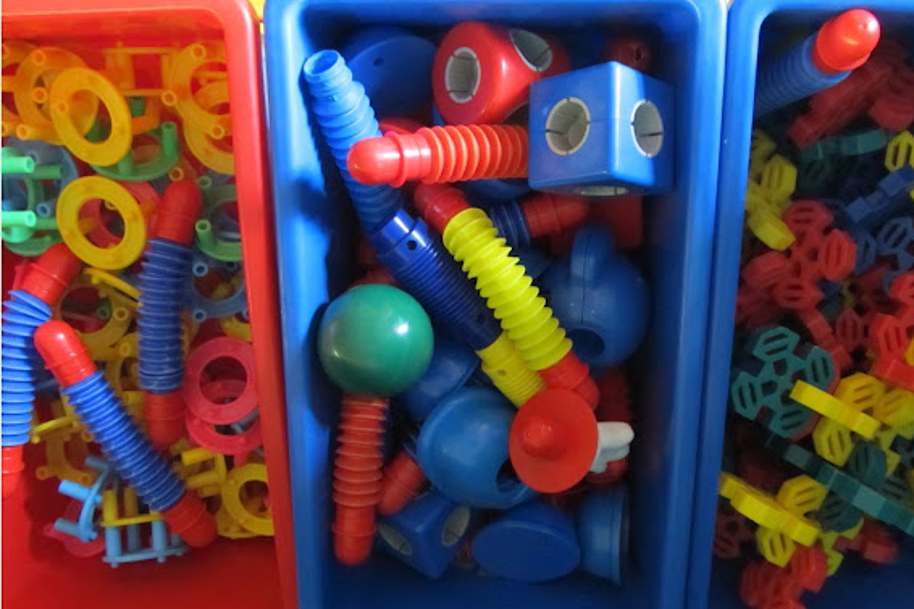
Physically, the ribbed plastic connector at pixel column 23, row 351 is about 6.1 in in length.
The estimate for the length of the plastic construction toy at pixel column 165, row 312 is 6.4 in.
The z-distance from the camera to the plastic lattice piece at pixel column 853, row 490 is 24.2 in.
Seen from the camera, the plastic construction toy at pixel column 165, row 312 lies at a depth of 25.2 in.
